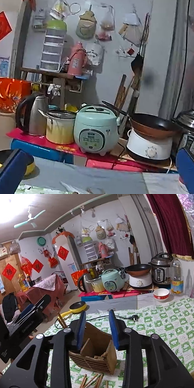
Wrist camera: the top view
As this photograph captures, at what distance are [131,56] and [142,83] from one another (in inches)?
15.69

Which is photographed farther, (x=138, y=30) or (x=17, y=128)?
(x=138, y=30)

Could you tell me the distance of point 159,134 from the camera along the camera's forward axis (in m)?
0.765

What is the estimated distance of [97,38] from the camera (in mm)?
2321

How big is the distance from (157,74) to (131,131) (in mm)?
1454

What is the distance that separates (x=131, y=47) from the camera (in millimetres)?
2302

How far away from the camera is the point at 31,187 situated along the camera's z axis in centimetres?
49.7

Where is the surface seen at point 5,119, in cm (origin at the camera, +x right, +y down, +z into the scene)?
(-95.2, 23.7, 175.8)

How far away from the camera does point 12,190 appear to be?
3.33 inches

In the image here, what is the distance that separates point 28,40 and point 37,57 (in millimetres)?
287

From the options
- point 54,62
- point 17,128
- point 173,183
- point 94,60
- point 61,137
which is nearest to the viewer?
point 173,183

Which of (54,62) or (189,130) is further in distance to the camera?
(54,62)

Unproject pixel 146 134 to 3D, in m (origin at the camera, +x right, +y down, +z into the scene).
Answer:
(0.218, 0.166, 0.785)

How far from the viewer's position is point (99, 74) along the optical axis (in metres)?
2.400

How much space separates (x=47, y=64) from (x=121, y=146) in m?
1.474

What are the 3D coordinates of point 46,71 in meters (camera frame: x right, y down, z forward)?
(-0.571, -0.279, 2.013)

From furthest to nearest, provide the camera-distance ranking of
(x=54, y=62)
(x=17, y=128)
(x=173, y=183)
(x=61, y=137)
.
(x=54, y=62), (x=17, y=128), (x=61, y=137), (x=173, y=183)

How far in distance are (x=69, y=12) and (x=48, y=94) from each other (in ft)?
3.888

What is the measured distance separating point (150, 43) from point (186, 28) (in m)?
0.538

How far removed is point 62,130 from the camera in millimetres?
889

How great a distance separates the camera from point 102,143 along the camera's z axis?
0.798 m

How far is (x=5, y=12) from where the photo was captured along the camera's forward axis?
2.009m

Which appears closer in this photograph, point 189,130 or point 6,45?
point 189,130
